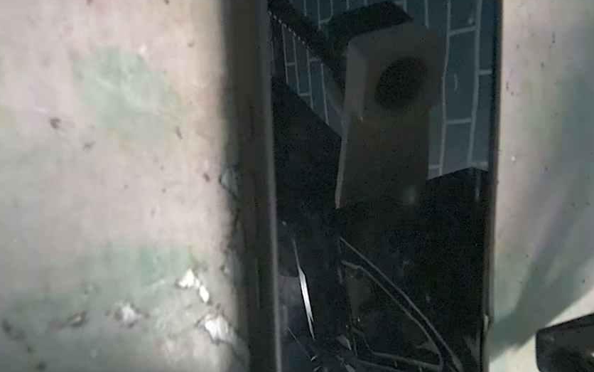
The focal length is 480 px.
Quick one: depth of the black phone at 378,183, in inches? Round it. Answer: About 4 in
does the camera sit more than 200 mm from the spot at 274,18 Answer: No
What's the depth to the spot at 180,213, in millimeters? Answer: About 87 mm
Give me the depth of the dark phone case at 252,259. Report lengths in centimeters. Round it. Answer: About 9 cm
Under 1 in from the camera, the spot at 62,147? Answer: No
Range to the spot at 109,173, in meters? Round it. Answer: About 0.08 m
